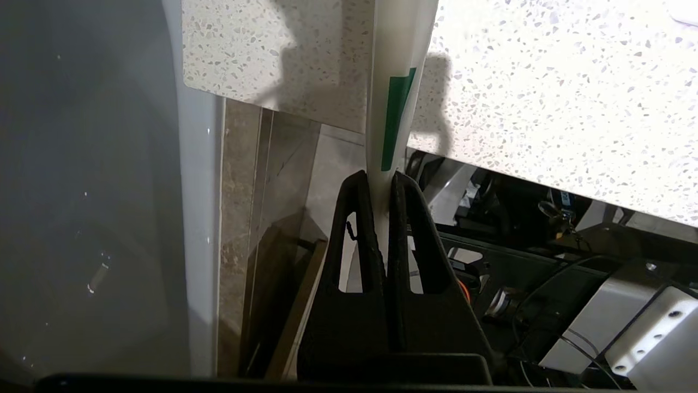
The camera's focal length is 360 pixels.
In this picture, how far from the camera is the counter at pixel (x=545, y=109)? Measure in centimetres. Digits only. 26.2
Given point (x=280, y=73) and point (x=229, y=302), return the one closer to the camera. point (x=280, y=73)
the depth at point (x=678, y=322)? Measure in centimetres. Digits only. 36.6
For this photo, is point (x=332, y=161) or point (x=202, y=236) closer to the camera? point (x=202, y=236)
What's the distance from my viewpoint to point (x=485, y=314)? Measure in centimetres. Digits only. 40.4
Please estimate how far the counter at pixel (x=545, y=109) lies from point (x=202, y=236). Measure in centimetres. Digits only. 62.6
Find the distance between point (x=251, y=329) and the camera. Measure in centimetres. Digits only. 97.3
